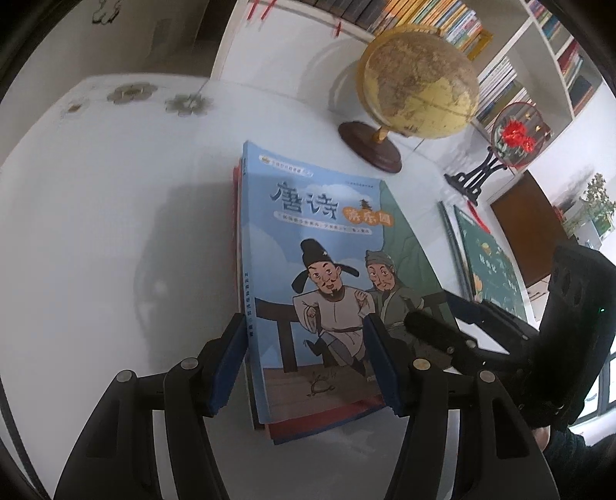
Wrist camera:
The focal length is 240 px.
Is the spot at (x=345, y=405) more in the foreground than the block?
I don't see the block anywhere in the frame.
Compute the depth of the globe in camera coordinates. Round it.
0.22 m
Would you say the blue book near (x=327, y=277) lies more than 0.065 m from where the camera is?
Yes
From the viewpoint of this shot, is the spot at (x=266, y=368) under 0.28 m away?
Yes
